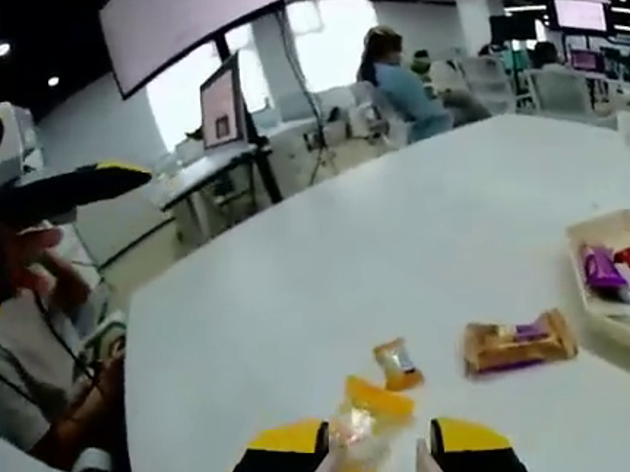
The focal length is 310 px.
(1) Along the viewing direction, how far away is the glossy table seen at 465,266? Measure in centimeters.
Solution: 27.1
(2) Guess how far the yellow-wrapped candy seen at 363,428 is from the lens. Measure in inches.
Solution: 6.1
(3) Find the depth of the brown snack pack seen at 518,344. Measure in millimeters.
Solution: 159
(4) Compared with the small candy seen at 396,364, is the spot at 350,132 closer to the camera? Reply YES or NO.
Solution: NO
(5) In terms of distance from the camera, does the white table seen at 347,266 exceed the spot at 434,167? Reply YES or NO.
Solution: NO
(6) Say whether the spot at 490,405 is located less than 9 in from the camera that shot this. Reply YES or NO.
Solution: YES
